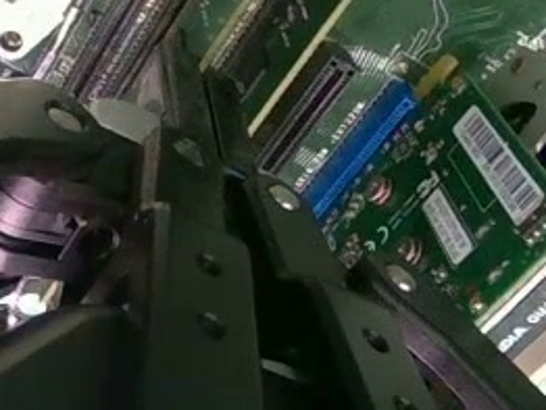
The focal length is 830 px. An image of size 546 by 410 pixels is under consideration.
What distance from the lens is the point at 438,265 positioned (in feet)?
0.54

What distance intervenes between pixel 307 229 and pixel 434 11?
0.09 meters

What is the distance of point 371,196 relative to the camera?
7.60 inches

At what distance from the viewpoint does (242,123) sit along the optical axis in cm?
15.6

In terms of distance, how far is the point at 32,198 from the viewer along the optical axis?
11.0 centimetres

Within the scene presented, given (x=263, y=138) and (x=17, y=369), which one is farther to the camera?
(x=263, y=138)

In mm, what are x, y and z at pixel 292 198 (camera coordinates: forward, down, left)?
(137, -1, -3)

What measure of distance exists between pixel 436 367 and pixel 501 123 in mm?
65

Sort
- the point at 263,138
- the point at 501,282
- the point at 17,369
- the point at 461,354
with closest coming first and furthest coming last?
the point at 17,369, the point at 461,354, the point at 501,282, the point at 263,138

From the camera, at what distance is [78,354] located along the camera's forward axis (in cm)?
8.3

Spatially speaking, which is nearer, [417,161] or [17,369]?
[17,369]

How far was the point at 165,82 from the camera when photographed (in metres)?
0.16

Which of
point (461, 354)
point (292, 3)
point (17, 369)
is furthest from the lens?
point (292, 3)

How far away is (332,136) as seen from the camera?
0.690ft

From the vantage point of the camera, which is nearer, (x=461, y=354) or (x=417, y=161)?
(x=461, y=354)

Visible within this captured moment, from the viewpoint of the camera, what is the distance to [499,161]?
0.16 meters

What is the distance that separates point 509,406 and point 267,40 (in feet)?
0.32

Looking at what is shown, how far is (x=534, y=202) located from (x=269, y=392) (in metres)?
0.07

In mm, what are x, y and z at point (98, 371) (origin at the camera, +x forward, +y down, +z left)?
(82, 17, 17)

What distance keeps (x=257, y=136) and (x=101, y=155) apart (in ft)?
0.28

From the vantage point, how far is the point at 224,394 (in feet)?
0.26

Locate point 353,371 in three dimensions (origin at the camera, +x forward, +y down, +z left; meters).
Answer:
(0.095, 0.018, -0.008)
